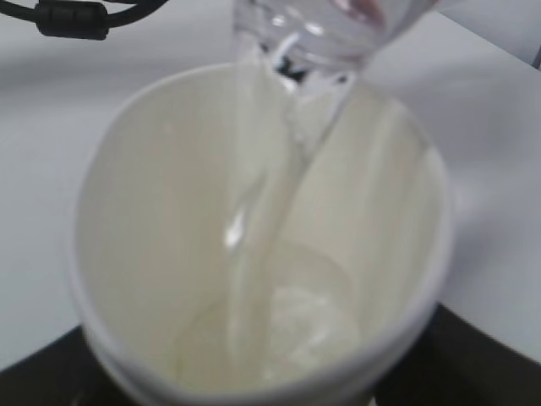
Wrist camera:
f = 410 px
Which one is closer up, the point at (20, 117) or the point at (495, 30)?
I'd say the point at (20, 117).

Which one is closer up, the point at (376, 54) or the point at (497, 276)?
I'd say the point at (497, 276).

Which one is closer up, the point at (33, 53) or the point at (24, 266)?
I'd say the point at (24, 266).

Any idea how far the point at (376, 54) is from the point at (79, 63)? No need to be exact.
It comes to 26 centimeters.

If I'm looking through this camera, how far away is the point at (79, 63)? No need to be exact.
About 37 centimeters.

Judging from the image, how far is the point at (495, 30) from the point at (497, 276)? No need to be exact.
approx 27 centimeters

